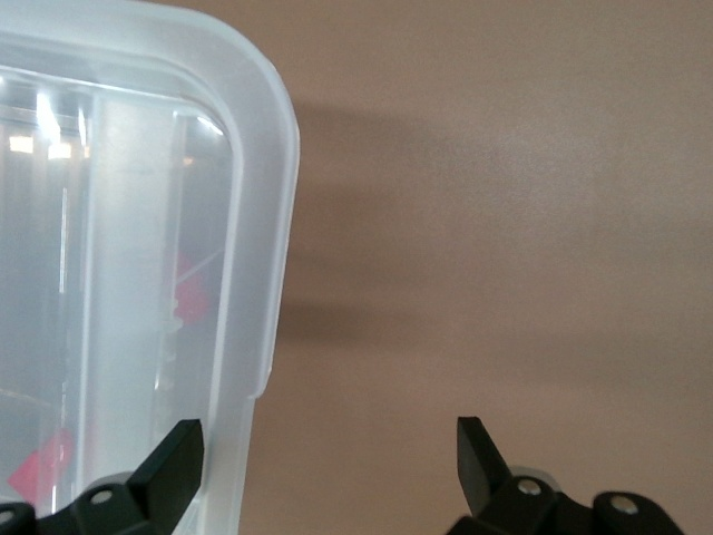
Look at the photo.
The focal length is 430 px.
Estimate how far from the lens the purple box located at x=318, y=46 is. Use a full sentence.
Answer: I can't answer that: there isn't a purple box in the photo.
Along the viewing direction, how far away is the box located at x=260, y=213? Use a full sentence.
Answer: Measured from the camera, the box located at x=260, y=213 is 5.5 inches away.
